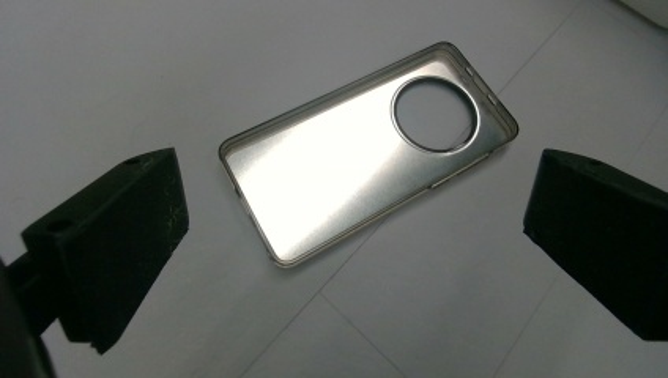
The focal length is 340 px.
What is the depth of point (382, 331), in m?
0.17
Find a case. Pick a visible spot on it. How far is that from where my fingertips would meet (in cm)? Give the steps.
Where the fingertips would meet: at (349, 174), depth ≈ 10.8 cm
Case: at (366, 153), depth ≈ 20.4 cm
Ahead = object depth − fingertip depth = 20.4 − 10.8 = 9.6 cm
Right of the fingertips ≈ 1.4 cm
Down from the fingertips ≈ -1.7 cm
Distance = √(ahead² + right² + down²) = √(9.6² + 1.4² + (-1.7)²) = 9.8 cm
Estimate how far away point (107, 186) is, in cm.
6.8
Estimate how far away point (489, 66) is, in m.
0.23
